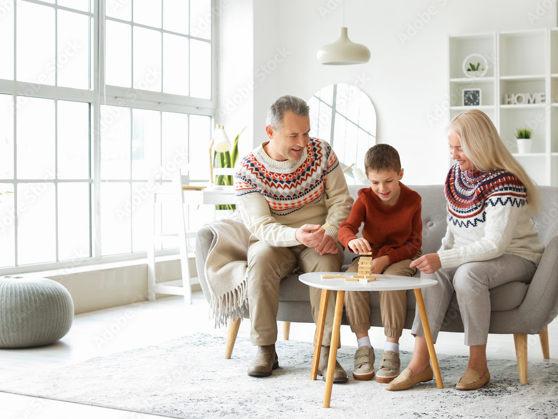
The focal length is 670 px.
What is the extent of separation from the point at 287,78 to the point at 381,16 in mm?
992

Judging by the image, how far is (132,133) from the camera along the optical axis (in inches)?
188

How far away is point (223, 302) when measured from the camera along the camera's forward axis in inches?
106

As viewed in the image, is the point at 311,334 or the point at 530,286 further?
the point at 311,334

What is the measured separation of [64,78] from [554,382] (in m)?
3.32

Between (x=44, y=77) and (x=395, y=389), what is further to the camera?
(x=44, y=77)

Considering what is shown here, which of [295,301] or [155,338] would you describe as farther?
[155,338]

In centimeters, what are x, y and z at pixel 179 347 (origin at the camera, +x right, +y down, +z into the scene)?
(-45, 63, 304)

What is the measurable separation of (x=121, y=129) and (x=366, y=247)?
2918 millimetres

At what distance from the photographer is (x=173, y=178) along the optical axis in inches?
181

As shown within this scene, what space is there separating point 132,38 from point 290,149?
268 centimetres

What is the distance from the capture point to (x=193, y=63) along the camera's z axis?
547cm

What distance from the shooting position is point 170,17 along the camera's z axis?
5.23m

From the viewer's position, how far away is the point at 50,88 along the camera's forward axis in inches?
162

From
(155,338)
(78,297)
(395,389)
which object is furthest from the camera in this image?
(78,297)

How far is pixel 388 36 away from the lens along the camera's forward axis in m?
5.56

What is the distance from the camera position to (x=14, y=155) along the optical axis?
390cm

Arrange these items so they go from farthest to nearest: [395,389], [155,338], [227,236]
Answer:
1. [155,338]
2. [227,236]
3. [395,389]

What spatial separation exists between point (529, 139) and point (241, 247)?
9.80 ft

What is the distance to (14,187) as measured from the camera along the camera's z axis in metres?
3.90

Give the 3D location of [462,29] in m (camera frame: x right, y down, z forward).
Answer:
(1.45, -1.42, 5.25)

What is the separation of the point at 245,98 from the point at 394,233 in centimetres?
334

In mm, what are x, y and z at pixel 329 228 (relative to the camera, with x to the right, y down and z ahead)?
(193, 75, 2564)
